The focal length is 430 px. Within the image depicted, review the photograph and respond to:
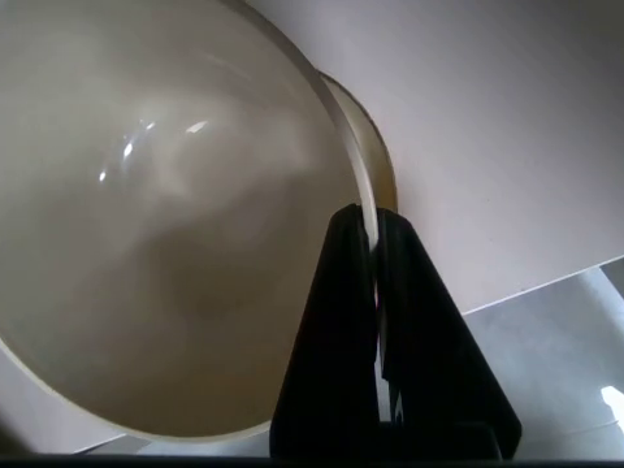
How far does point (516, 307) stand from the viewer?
0.559 meters

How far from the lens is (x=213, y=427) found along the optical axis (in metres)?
0.160

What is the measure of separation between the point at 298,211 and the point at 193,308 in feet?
0.219

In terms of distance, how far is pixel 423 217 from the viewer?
0.657 ft

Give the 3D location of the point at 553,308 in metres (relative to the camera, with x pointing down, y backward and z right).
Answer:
(0.099, -0.545, 0.317)

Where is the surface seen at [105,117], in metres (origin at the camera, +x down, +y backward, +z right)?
(-0.050, -0.189, -0.089)

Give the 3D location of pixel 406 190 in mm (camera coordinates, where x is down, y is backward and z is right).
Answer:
(-21, -203, 45)

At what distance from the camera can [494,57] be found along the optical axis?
0.191m

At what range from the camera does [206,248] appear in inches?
8.11

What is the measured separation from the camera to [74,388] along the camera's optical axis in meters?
0.167

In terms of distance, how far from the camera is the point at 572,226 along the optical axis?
0.180 metres

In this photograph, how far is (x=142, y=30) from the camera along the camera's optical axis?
0.163m

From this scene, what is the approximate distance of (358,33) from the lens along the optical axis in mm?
212

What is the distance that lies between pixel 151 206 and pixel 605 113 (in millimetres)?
208

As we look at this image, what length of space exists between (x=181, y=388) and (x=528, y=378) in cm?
52.7

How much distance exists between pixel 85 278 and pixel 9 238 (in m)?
0.032

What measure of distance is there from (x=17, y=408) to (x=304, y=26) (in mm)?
277

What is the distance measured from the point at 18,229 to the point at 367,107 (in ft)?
0.531
